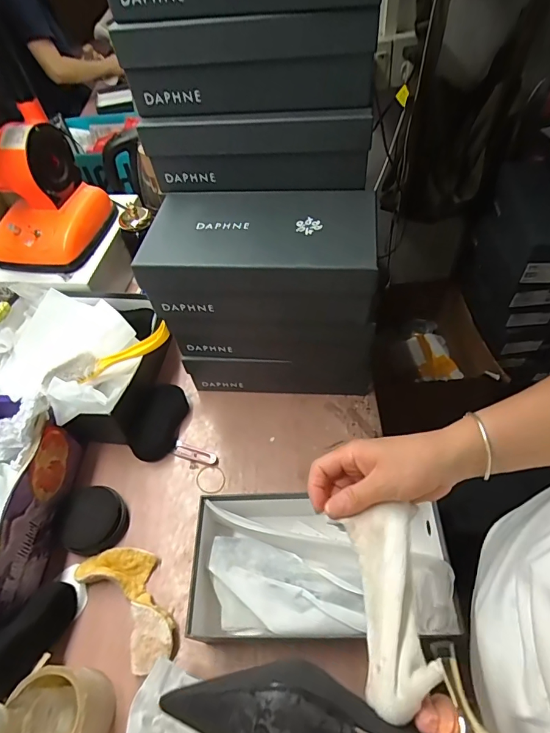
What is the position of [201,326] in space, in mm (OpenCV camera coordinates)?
(-105, -57, 601)

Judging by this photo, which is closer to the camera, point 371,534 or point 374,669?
point 374,669

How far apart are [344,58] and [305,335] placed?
322 millimetres

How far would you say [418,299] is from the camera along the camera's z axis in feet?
4.287

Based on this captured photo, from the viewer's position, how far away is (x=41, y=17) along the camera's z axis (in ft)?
4.357

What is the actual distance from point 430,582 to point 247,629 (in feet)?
0.715

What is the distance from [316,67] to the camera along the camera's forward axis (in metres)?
0.473

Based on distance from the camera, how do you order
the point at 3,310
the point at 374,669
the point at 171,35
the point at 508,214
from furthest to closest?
the point at 508,214
the point at 3,310
the point at 171,35
the point at 374,669

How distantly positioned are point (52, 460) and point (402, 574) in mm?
506

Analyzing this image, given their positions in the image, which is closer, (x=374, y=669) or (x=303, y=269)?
(x=374, y=669)

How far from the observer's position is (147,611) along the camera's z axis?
52.8 centimetres

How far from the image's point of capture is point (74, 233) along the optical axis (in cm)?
81.0

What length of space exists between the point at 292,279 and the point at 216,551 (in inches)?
13.74

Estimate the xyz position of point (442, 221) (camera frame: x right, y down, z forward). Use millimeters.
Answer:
(426, -368, 1069)

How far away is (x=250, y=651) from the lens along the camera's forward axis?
51.1cm

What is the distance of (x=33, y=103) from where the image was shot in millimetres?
719

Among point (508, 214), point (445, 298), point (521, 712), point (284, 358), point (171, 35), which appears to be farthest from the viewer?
point (445, 298)

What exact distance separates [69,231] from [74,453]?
0.422 m

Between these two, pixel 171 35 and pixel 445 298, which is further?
pixel 445 298

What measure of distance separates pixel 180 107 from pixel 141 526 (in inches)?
22.63

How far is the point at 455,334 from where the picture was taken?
1288 millimetres

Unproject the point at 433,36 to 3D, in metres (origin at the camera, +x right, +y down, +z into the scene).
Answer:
(0.267, -0.555, 0.711)

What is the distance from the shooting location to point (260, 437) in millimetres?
686
